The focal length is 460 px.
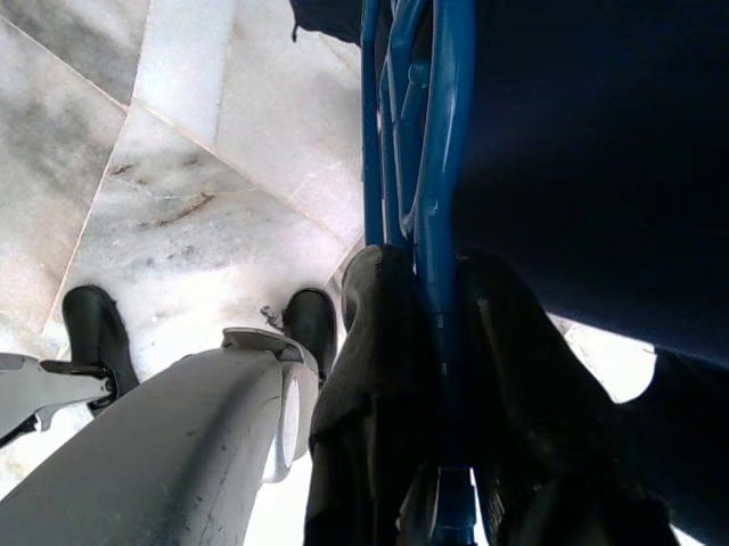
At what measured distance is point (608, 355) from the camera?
67.0 centimetres

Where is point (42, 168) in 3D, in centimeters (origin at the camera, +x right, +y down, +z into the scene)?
(-43.2, -13.6, 62.0)

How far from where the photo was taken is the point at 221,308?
639 millimetres

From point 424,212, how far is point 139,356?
2.184ft

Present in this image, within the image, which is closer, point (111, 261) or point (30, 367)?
point (30, 367)

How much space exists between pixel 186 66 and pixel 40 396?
0.431 meters

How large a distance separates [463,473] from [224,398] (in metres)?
0.165

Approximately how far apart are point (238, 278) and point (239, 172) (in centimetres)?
14.3

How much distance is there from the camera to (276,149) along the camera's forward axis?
2.033 ft

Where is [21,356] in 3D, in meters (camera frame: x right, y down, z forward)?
(-0.340, 0.086, 0.459)

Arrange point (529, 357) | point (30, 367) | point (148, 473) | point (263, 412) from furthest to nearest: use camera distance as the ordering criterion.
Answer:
point (30, 367) > point (263, 412) > point (148, 473) > point (529, 357)

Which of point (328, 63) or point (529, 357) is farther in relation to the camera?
point (328, 63)

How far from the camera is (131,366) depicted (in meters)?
0.643

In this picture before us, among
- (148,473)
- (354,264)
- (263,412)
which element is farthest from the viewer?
(263,412)

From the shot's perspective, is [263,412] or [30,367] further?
[30,367]

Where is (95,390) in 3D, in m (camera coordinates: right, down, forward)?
(-0.332, 0.150, 0.571)

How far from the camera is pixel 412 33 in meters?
0.118

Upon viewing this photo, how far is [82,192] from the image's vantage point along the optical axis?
2.044ft

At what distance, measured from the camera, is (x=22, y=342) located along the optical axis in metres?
0.643

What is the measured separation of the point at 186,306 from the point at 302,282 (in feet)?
0.538

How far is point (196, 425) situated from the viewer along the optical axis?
18.2 cm

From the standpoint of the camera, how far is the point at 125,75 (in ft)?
1.999

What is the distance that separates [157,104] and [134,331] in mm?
311
